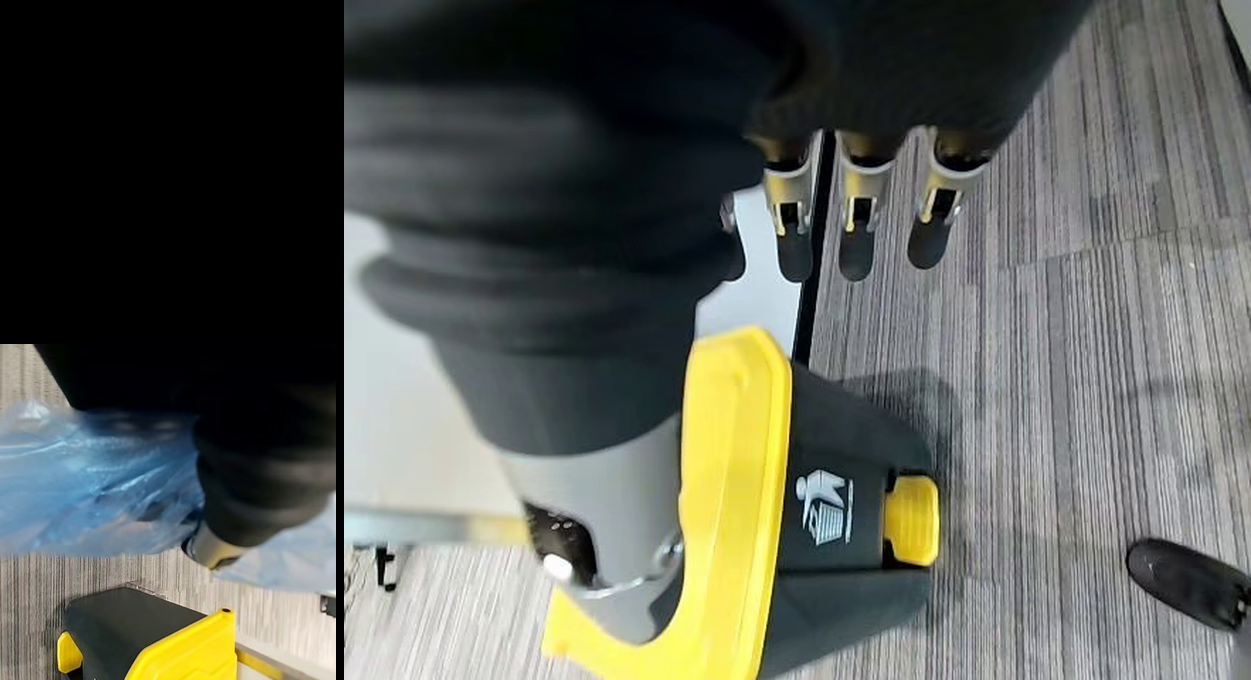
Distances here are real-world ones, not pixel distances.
What's the as-the-crow-flies distance from point (195, 556) to point (138, 421)?
5.9 centimetres.

Do you think point (128, 465) or point (141, 666) is closer to the camera?
Point (128, 465).

Which one is more in the foreground, point (138, 421) or point (294, 389)?
Point (294, 389).

How far back from the lens is point (25, 585)?
60.4 centimetres.

what is distance between point (67, 648) and point (141, 666)
40.2 centimetres.

